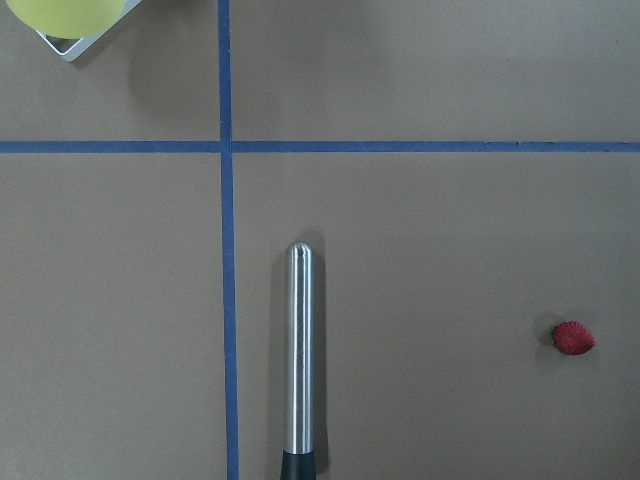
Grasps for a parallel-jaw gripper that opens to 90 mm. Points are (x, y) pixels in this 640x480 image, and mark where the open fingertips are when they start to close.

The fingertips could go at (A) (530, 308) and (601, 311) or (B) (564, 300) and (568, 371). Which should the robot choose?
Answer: B

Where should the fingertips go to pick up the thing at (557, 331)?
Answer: [[558, 363], [572, 308]]

